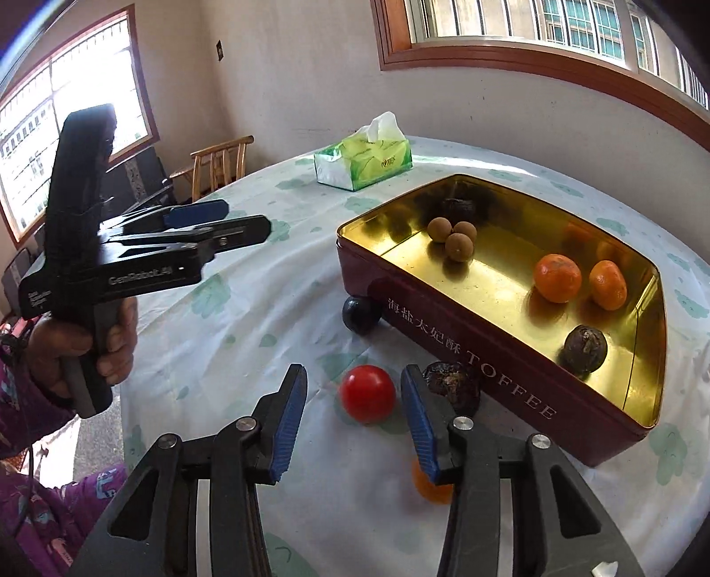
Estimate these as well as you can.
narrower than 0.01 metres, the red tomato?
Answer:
nope
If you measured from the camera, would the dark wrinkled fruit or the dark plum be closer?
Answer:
the dark wrinkled fruit
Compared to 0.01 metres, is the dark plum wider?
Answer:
yep
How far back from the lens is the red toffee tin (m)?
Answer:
0.118 metres
